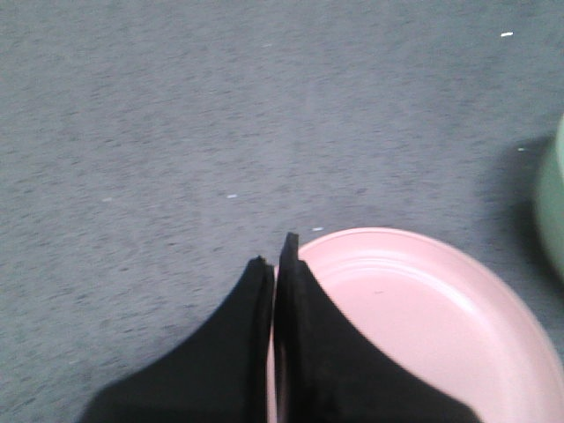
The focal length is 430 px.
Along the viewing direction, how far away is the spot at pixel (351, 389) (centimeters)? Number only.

6.1

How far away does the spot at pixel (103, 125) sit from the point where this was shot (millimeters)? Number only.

376

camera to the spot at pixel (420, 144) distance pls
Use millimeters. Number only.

392

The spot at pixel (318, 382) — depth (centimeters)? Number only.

6.3

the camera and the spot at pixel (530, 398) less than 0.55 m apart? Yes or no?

yes

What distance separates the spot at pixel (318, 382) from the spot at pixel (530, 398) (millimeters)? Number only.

273

